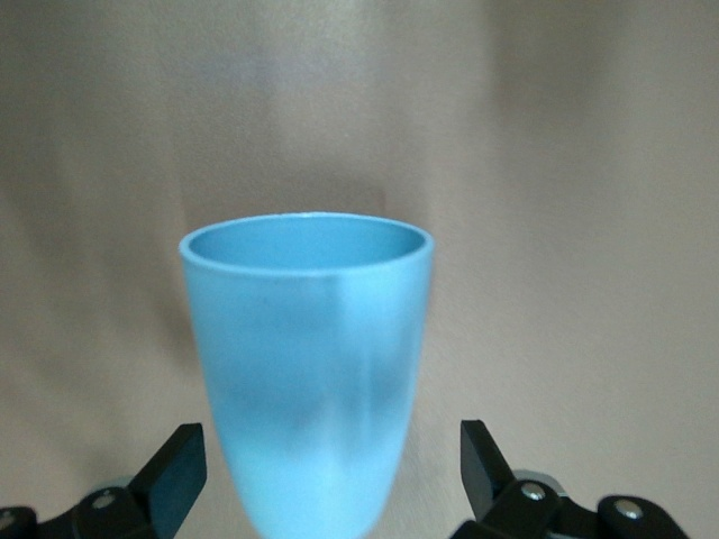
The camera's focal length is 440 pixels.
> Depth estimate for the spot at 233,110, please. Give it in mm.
about 168 millimetres
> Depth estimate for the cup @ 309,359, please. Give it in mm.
about 120 millimetres
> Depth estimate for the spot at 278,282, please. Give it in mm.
about 112 millimetres
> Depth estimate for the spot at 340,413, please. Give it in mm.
about 129 millimetres
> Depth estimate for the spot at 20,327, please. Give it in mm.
about 172 millimetres
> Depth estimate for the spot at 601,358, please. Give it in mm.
about 204 millimetres
